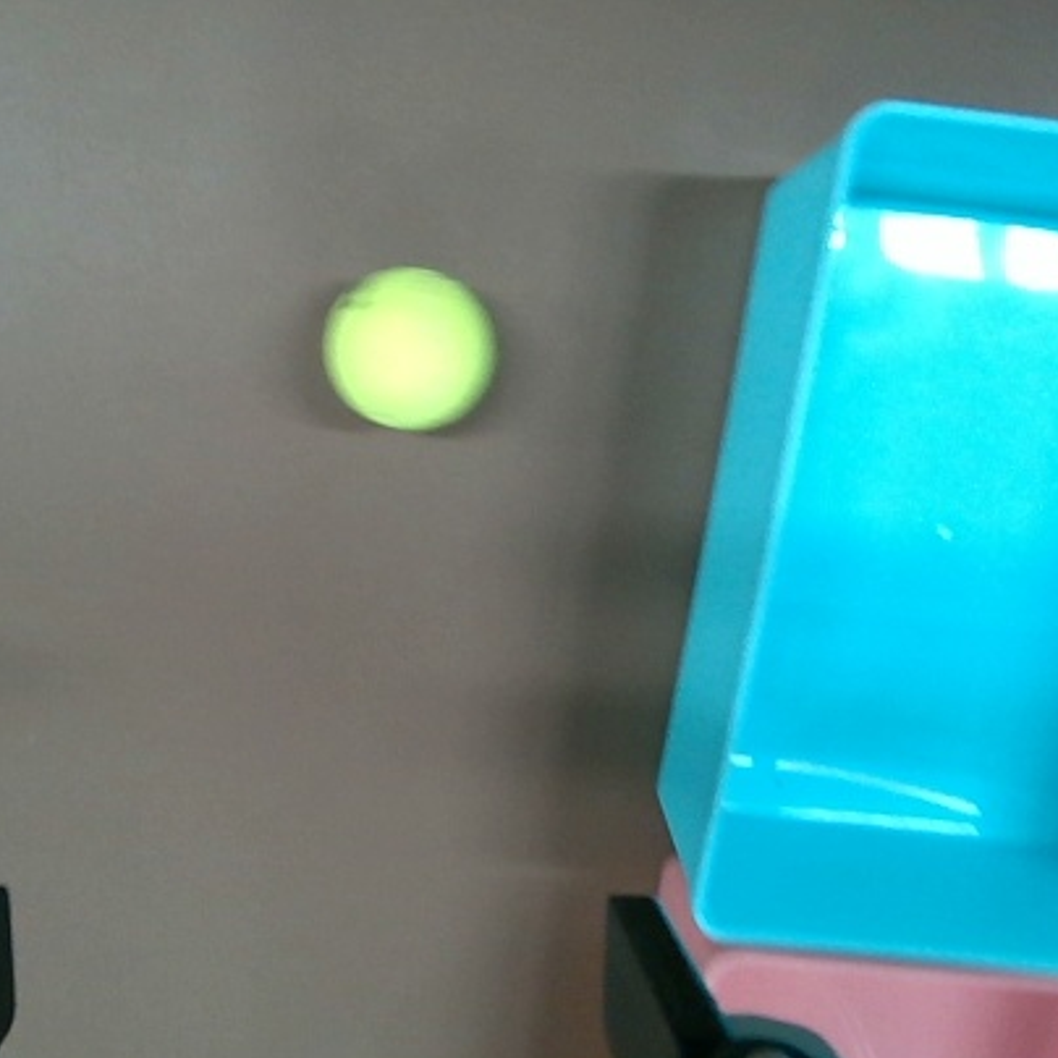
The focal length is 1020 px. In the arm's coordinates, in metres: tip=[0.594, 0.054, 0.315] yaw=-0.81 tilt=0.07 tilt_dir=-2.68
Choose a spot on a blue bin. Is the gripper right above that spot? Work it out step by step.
Blue bin: at (938, 752)
Where the gripper would land: (367, 550)
Gap right in the picture ≈ 0.283 m
Gap up in the picture ≈ -0.108 m
Picture right, in the arm's axes = (cos(yaw), sin(yaw)) = (cos(-0.81), sin(-0.81)) = (0.689, -0.724)
Picture up, in the arm's axes = (-sin(yaw), cos(yaw)) = (0.724, 0.689)
Move = gap right × picture right + gap up × picture up = 0.283 × (0.689, -0.724) + (-0.108) × (0.724, 0.689) = (0.117, -0.279) m
Goal = tip + move = (0.594, 0.054) + (0.117, -0.279) = (0.711, -0.225) m
Distance to move = √(0.117² + (-0.279)²) = 0.303 m
Lined up (within 0.02 m)? 0.303 ≥ 0.02, so no
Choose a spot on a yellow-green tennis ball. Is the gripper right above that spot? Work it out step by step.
Yellow-green tennis ball: at (409, 333)
Where the gripper would land: (367, 550)
Gap right in the picture ≈ 0.020 m
Gap up in the picture ≈ 0.097 m
Picture right, in the arm's axes = (cos(yaw), sin(yaw)) = (cos(-0.81), sin(-0.81)) = (0.689, -0.724)
Picture up, in the arm's axes = (-sin(yaw), cos(yaw)) = (0.724, 0.689)
Move = gap right × picture right + gap up × picture up = 0.020 × (0.689, -0.724) + 0.097 × (0.724, 0.689) = (0.084, 0.052) m
Goal = tip + move = (0.594, 0.054) + (0.084, 0.052) = (0.678, 0.106) m
Distance to move = √(0.084² + 0.052²) = 0.099 m
Lined up (within 0.02 m)? 0.099 ≥ 0.02, so no
